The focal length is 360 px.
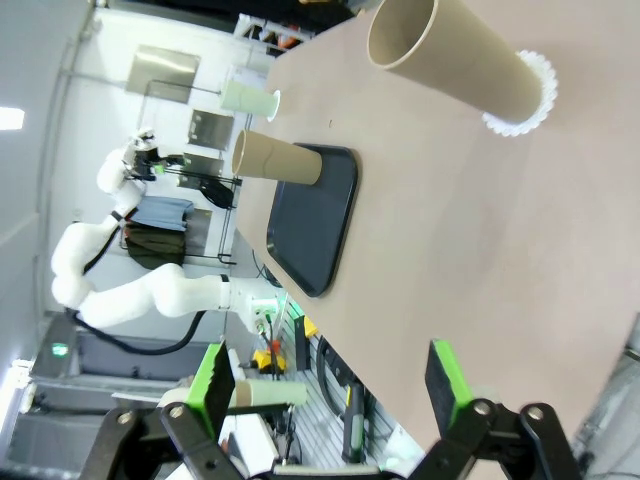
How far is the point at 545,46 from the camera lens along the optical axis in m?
0.273

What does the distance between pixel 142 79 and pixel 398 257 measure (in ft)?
13.919

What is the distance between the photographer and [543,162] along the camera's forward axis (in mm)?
282

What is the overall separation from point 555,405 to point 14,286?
13.928 feet

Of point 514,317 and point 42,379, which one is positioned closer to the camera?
point 514,317

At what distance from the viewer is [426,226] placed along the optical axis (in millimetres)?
416

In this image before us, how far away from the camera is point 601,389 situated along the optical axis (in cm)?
20.7

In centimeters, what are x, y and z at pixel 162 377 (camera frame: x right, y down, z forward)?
(-240.9, 191.0, 486.5)

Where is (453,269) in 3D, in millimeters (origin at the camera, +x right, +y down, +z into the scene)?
(141, 20, 372)

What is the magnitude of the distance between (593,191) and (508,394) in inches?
7.67

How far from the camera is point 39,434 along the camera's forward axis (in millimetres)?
2304

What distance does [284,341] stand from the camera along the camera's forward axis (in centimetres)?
109.8

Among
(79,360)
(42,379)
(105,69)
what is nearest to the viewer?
(42,379)

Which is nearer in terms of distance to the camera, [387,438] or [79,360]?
[387,438]

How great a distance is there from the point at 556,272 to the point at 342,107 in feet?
1.631

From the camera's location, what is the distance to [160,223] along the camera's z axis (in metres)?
3.887

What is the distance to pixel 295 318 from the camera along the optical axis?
1.028 metres

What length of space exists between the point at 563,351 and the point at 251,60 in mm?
4603

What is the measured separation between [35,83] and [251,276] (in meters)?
3.059

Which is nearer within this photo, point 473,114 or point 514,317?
point 514,317

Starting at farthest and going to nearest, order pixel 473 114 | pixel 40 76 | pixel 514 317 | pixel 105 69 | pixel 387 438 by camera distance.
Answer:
1. pixel 105 69
2. pixel 40 76
3. pixel 387 438
4. pixel 473 114
5. pixel 514 317

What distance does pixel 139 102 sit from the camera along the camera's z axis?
3.570 m

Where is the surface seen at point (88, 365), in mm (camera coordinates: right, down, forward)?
(-3386, 1661, 4292)
